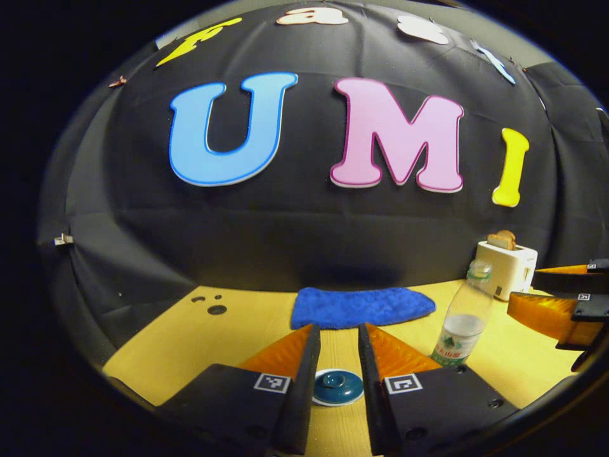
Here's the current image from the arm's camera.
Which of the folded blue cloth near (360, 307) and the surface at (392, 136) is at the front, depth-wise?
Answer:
That's the surface at (392, 136).
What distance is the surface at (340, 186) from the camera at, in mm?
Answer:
The surface at (340, 186) sits about 422 millimeters away.
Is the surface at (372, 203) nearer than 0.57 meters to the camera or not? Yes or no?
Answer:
yes
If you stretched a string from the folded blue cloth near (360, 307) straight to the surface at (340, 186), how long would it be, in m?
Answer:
Roughly 0.321 meters in a straight line.
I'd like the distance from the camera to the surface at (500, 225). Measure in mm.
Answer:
Looks like 404 millimeters.
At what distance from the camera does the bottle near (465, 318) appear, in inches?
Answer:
Roughly 6.1 inches.
